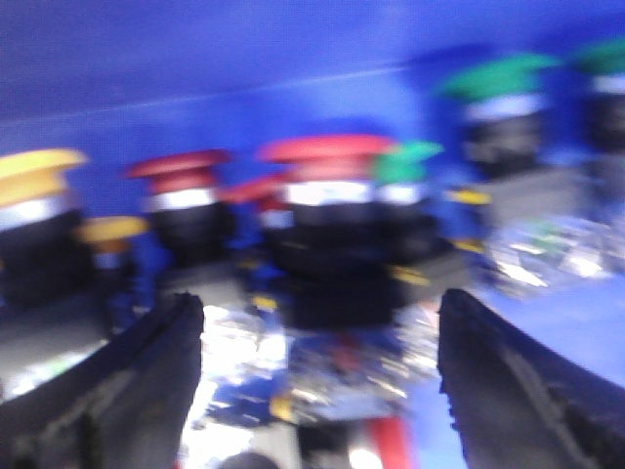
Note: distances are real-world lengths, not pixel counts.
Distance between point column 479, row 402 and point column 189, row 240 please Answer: Around 10.4 cm, point to point.
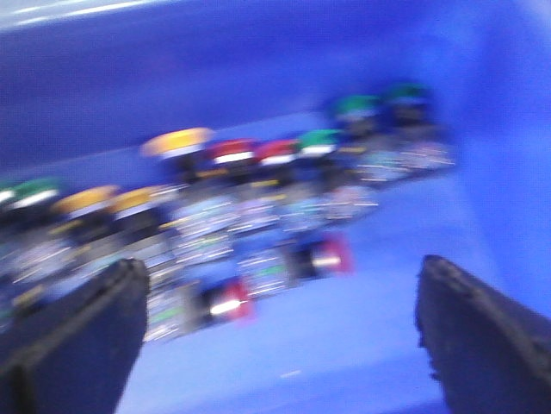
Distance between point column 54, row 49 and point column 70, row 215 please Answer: Around 13.2 cm, point to point.
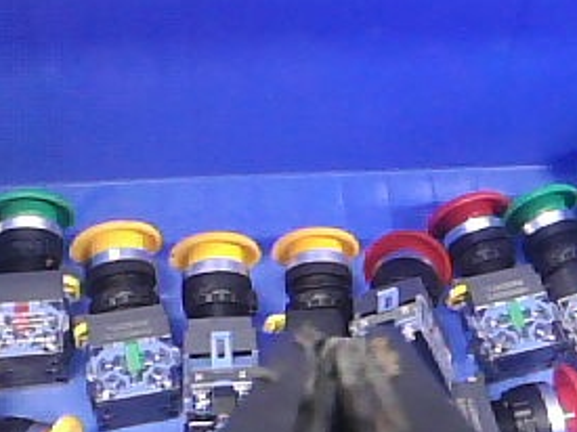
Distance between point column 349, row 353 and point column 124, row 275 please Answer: Around 31.9 cm, point to point.
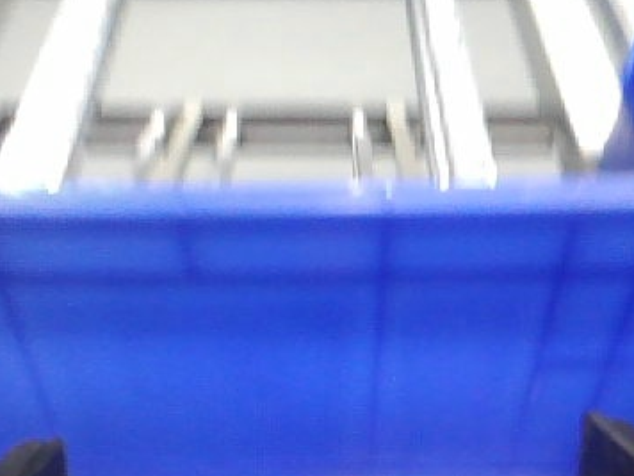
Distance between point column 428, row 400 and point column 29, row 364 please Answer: Around 16.3 cm, point to point.
